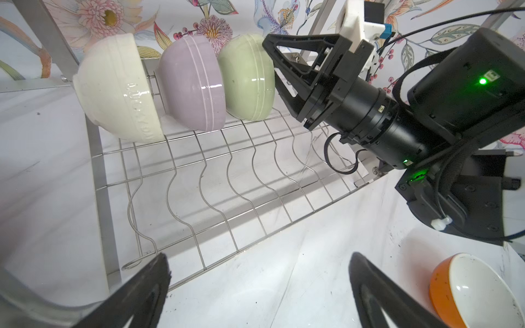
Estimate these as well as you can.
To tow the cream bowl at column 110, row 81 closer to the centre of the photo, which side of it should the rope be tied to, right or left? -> Right.
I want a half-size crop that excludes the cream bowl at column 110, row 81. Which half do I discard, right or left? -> Left.
